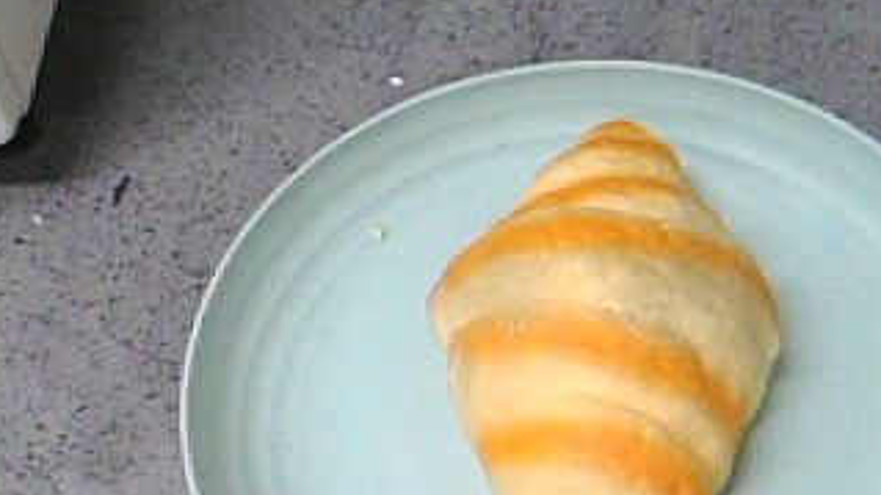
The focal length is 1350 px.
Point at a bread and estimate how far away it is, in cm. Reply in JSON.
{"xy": [611, 380], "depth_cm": 30.3}
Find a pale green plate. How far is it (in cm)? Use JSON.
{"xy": [341, 418], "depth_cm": 35.7}
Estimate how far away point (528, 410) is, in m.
0.309
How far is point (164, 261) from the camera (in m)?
0.402
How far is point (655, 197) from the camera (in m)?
0.331
